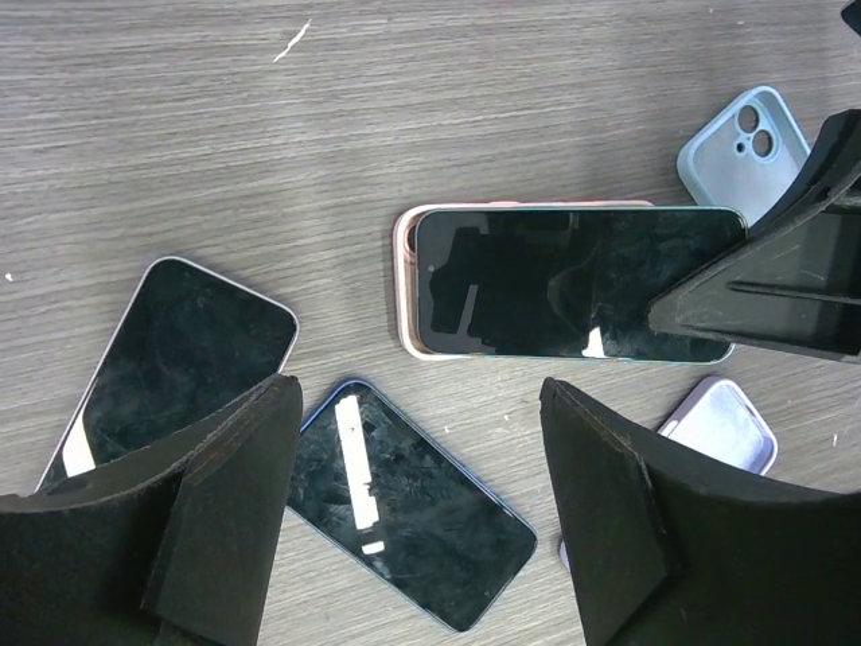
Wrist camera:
Input: Which side of the image, right or left, is nearer to the light blue case at [728, 167]?
Output: Right
Input: If the light blue case at [728, 167] were pushed to the right in the image, would it end up nearer the photo's centre?
Output: No
